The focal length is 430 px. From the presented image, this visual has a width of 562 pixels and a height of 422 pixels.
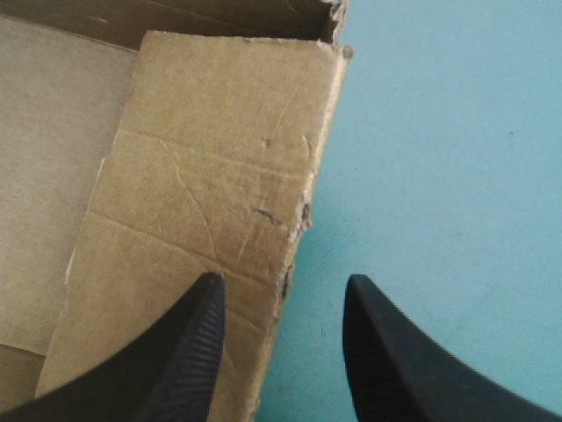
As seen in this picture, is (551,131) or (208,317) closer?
(208,317)

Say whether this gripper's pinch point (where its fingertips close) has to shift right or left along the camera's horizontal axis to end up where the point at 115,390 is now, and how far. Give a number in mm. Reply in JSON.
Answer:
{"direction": "left", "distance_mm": 26}

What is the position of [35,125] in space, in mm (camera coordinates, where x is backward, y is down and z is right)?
(-240, -36, -134)

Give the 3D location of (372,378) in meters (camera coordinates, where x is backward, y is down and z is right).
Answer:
(-0.092, 0.039, 0.019)

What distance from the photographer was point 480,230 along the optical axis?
0.815 ft

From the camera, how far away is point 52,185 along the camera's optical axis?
241mm

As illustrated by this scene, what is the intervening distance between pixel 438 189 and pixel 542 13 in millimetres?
119

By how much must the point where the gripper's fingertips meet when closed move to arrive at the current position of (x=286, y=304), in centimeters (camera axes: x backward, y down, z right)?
(-12.3, 3.2, 0.2)

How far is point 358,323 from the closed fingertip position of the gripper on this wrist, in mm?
26

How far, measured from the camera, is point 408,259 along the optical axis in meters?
0.247

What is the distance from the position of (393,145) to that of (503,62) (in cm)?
7.9

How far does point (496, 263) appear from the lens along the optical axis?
24.8 cm

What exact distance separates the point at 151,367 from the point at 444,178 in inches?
8.40

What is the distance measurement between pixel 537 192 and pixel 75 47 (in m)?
0.271

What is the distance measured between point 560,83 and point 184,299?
25.3 cm

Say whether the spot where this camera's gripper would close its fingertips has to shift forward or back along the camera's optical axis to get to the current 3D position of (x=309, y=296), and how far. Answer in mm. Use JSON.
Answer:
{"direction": "forward", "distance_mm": 123}

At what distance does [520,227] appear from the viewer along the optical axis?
249 millimetres

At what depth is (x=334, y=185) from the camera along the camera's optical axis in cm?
24.8

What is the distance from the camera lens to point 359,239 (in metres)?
0.247

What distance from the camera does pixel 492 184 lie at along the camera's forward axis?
0.818ft

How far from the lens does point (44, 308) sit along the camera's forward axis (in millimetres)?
241

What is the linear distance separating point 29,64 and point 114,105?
0.051m

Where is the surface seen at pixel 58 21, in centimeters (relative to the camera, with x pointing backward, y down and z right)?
(-22.8, -8.8, -11.5)

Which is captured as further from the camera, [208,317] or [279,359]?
[279,359]
